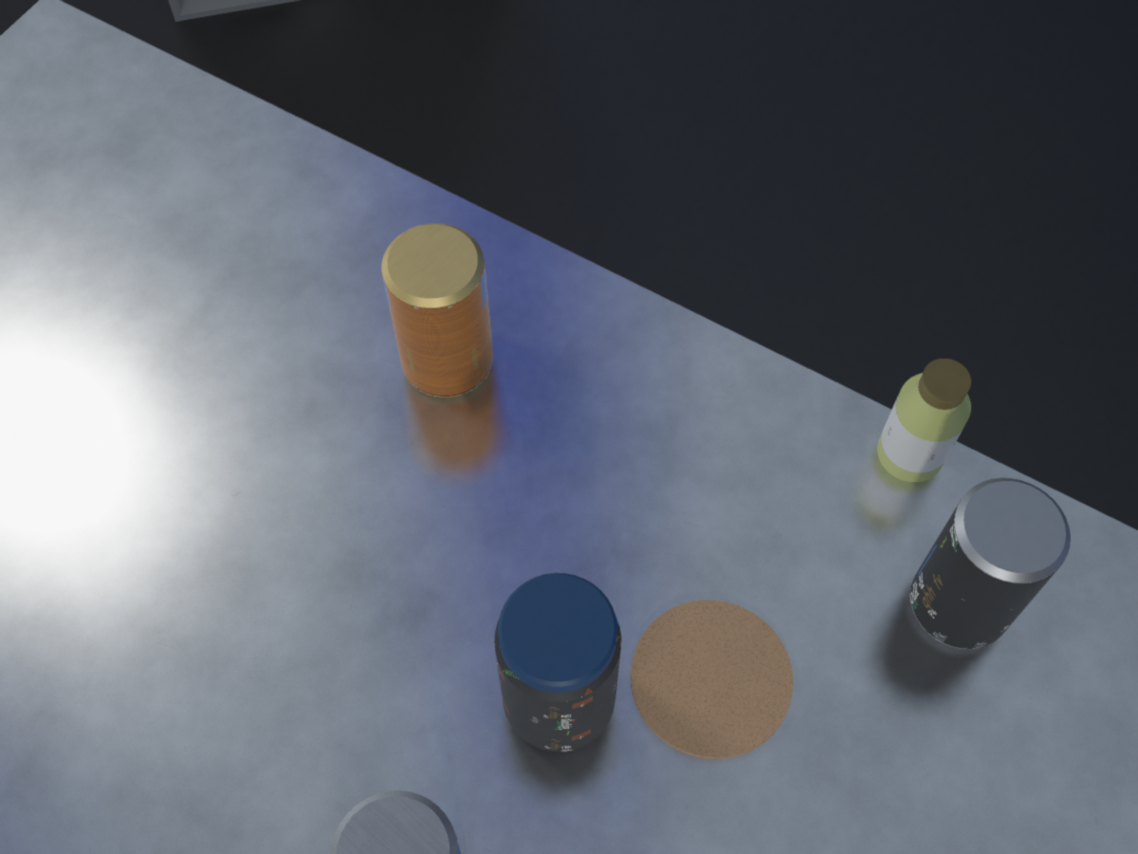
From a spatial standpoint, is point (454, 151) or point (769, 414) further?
point (454, 151)

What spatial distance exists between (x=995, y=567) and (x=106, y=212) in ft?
2.293

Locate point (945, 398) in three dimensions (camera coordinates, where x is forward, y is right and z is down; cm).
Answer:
(82.6, 23.5, -1.8)

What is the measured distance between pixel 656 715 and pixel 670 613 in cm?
6.9

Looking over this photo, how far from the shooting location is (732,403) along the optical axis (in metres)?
0.939

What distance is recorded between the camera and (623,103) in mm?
2109

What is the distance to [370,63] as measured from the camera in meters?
2.150

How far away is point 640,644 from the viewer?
33.46 inches

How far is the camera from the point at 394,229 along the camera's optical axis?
39.83 inches

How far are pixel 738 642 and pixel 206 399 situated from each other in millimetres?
408

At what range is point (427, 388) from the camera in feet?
3.052

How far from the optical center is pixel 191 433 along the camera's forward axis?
36.51 inches

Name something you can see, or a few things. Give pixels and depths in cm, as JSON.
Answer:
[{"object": "coaster", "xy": [711, 678], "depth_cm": 83.9}, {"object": "bottle", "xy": [926, 421], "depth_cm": 84.6}]

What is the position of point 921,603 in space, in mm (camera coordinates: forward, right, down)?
(843, 224, 112)

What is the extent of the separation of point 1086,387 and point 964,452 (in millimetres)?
1046

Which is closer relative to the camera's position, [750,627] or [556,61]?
[750,627]

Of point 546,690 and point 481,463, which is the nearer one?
point 546,690

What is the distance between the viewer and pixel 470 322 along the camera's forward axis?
869 millimetres
